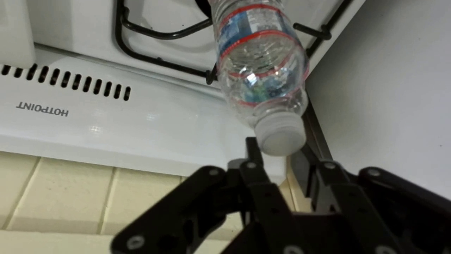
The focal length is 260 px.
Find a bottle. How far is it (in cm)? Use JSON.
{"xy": [262, 52], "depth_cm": 16.2}
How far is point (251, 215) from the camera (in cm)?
10.0
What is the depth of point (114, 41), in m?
0.297
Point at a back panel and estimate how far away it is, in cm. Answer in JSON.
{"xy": [140, 116], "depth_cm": 30.6}
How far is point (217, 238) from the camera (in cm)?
30.7
